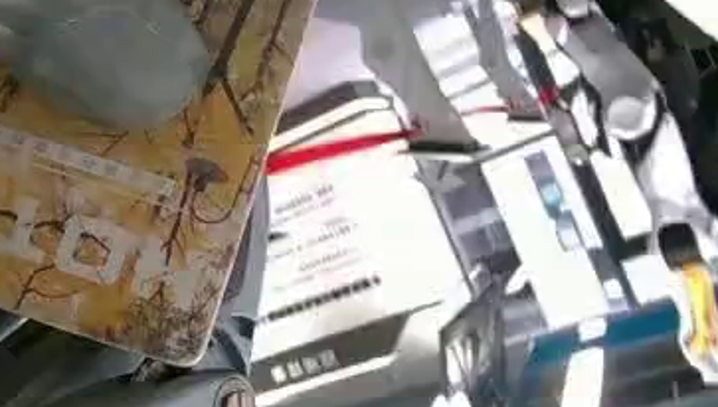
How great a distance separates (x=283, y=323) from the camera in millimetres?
6548

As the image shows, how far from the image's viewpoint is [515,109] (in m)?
5.850

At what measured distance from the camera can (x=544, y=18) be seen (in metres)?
1.884

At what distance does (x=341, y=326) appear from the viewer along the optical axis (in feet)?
21.084

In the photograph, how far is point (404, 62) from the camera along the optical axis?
3.441 m

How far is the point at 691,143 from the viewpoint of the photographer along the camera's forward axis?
1.954 m

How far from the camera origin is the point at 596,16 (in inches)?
72.45
